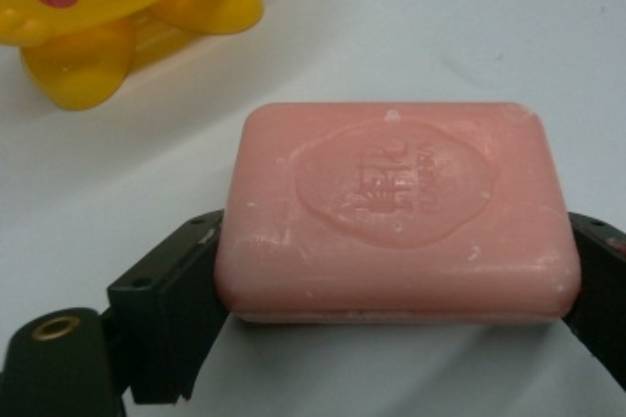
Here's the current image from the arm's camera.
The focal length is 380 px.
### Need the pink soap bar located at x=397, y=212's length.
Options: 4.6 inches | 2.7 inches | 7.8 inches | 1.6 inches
2.7 inches

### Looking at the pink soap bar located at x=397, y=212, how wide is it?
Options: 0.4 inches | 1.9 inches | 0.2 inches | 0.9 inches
1.9 inches

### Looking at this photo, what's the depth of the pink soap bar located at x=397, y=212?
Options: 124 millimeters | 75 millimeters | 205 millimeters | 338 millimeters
75 millimeters

